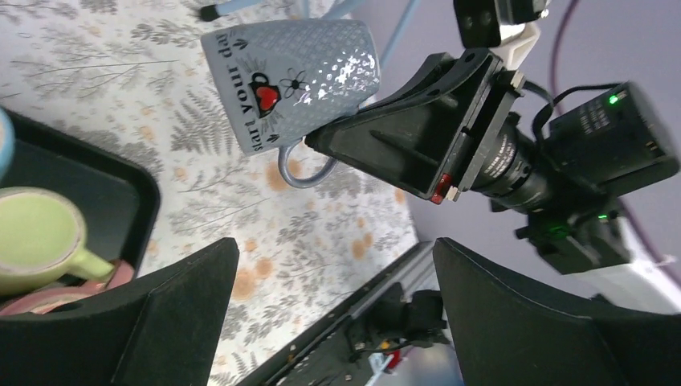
Prompt: Splitting the image down the middle, would the left piece hold more or less of the mug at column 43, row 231 than the right piece?
Response: More.

Prompt: If the mug slid straight away from the gripper, which way would it move across this image, right or left?
Response: Left.

